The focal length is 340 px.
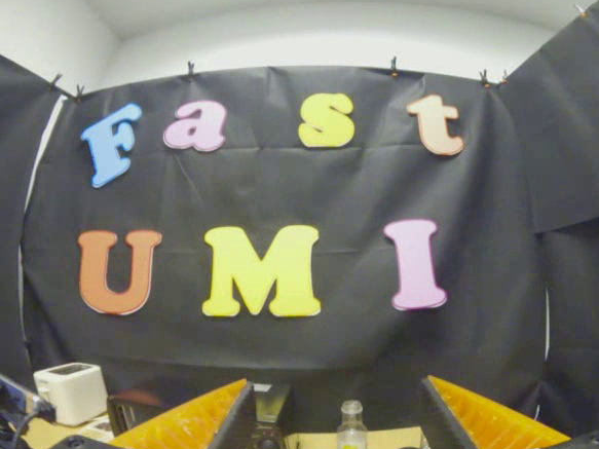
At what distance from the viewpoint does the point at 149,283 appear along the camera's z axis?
0.93 metres

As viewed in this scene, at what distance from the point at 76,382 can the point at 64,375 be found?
0.04 meters

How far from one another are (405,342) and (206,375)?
600 mm

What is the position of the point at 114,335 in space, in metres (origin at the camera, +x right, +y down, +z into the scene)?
(-0.590, 0.371, 0.862)

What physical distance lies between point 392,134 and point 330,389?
945mm

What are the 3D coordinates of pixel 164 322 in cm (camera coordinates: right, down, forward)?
(-41.1, 32.0, 89.4)

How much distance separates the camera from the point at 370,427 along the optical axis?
2.550 ft

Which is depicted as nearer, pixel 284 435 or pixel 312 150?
pixel 284 435

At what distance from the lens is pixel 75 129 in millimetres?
1056

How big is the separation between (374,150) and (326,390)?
2.824ft

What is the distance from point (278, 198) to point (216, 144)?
326 mm

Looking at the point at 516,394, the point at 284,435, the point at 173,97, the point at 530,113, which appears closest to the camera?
the point at 284,435

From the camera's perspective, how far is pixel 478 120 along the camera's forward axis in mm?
1042

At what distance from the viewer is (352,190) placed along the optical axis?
1010 mm

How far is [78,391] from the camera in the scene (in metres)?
0.66

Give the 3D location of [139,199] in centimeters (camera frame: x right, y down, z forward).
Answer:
(-53.7, -10.4, 101.3)

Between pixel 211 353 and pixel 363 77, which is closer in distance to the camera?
pixel 211 353

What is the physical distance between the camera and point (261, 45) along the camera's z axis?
50.40 inches

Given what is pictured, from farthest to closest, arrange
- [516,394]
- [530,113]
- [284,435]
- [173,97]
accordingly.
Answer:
[173,97] > [530,113] > [516,394] > [284,435]

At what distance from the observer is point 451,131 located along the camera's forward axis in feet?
3.50

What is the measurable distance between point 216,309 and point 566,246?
1.09m

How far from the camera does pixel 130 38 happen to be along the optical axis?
4.643 feet

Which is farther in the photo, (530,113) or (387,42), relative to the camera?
(387,42)
